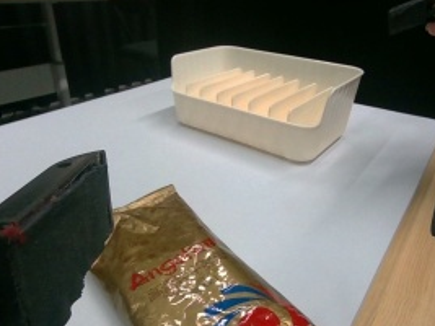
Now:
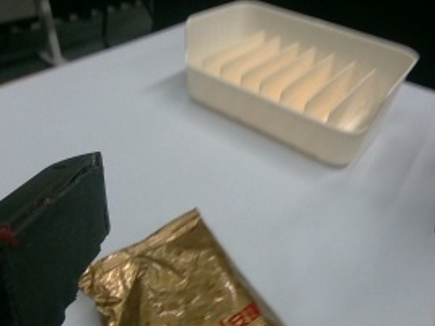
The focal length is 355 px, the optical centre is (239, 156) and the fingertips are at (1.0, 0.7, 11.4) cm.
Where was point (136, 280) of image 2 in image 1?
[117, 228]
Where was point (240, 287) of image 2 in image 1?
[200, 229]
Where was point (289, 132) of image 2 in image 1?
[258, 137]
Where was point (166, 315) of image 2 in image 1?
[138, 247]
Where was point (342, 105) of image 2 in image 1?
[301, 107]
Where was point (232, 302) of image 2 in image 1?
[192, 237]
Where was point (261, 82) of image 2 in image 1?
[233, 96]
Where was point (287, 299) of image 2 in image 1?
[247, 248]
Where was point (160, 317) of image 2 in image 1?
[133, 248]
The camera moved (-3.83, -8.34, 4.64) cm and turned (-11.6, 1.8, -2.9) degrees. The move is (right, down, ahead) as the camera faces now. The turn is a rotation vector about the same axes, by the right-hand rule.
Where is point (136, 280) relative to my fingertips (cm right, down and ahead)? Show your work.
In image 1: (117, 228)
Lens distortion: small
With the camera's turn undone = (117, 228) rotated by (11.6, -1.8, 2.9) degrees = (105, 149)
Disparity in y = 149 - 280 = -131 px
Pixels from centre = 149 - 156 = -7 px
Depth = (focal length × move down - pixels from centre × move ahead) / disparity = (355 × (-8.34) - (-7) × 4.64) / (-131) = (-2960.7 - (-32.48)) / (-131) = -2928.22 / (-131) = 22.4 cm
Right of the camera = (x - centre x) × depth / focal length = (136 - 239) × 22.4 / 355 = -6.5 cm
Down from the camera = (y - centre y) × depth / focal length = (280 - 156) × 22.4 / 355 = 7.8 cm
From the fingertips = (right, down, depth) - fingertips = (-6.5, 7.8, 22.4) - (1.0, 0.7, 11.4) = (-7.5, 7.1, 11.0) cm
Between the fingers? no
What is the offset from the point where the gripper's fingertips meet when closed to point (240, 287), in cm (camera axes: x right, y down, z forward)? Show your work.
In image 1: (200, 229)
Lens distortion: small
With the camera's turn undone = (200, 229) rotated by (11.6, -1.8, 2.9) degrees = (188, 154)
Disparity in y = 154 - 287 = -133 px
Pixels from centre = 154 - 156 = -2 px
Depth = (focal length × move down - pixels from centre × move ahead) / disparity = (355 × (-8.34) - (-2) × 4.64) / (-133) = (-2960.7 - (-9.28)) / (-133) = -2951.42 / (-133) = 22.2 cm
Right of the camera = (x - centre x) × depth / focal length = (240 - 239) × 22.2 / 355 = 0.1 cm
Down from the camera = (y - centre y) × depth / focal length = (287 - 156) × 22.2 / 355 = 8.2 cm
From the fingertips = (right, down, depth) - fingertips = (0.1, 8.2, 22.2) - (1.0, 0.7, 11.4) = (-0.9, 7.5, 10.8) cm
Between the fingers? no
